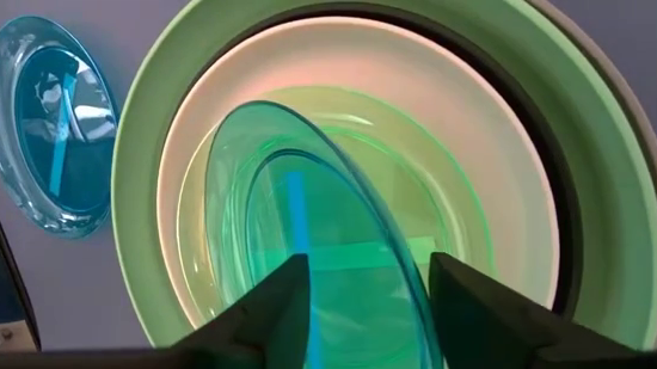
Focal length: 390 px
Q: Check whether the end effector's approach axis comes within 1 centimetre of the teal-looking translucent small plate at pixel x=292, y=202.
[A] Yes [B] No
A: [B] No
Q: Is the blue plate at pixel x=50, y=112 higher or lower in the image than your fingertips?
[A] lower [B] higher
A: [B] higher
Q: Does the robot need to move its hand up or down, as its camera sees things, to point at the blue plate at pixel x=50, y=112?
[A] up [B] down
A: [A] up
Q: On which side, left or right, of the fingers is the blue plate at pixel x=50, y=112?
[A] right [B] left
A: [B] left
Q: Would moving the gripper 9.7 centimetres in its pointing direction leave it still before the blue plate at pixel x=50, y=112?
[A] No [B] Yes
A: [B] Yes
